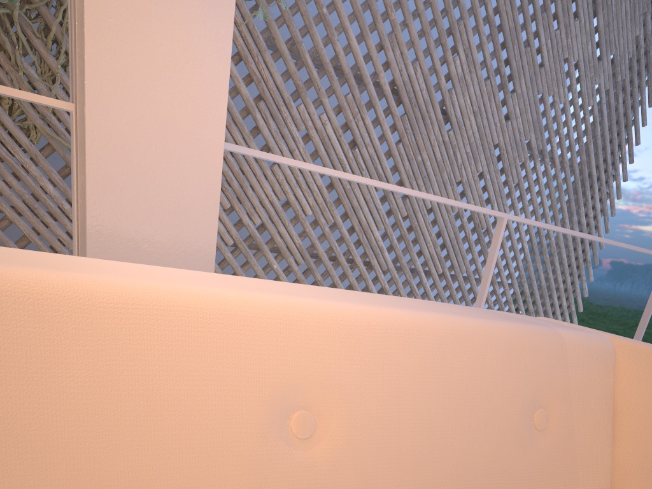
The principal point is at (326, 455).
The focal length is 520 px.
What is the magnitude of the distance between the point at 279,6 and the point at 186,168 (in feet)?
6.50

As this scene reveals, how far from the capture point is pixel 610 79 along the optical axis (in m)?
3.16

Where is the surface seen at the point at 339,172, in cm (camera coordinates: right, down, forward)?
(2, -43, 79)

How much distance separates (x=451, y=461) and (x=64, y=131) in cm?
203

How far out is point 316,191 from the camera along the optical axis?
2391 mm

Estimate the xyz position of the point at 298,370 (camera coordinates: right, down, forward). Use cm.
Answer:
(-2, -6, 35)

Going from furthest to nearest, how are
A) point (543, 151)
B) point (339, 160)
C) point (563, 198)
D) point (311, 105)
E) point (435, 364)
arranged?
point (563, 198) > point (543, 151) > point (339, 160) > point (311, 105) > point (435, 364)

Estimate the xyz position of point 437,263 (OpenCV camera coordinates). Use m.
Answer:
(0.64, -1.09, 2.98)

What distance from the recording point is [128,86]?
549 millimetres

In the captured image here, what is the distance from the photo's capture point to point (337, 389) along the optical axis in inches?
14.3

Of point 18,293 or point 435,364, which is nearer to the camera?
point 18,293

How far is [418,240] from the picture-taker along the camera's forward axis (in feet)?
9.34

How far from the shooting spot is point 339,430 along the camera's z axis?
0.37 metres

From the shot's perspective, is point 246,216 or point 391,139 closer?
point 246,216

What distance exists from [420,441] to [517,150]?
327cm

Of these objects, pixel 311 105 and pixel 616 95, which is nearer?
pixel 311 105

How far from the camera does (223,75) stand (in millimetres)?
584

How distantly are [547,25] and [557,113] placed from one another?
0.44 m

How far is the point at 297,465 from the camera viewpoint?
13.9 inches

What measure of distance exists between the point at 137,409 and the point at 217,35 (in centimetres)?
50

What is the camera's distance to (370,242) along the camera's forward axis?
2674mm

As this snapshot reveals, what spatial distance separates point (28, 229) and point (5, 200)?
56.2 inches

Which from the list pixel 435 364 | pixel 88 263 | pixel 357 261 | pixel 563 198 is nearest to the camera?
pixel 88 263
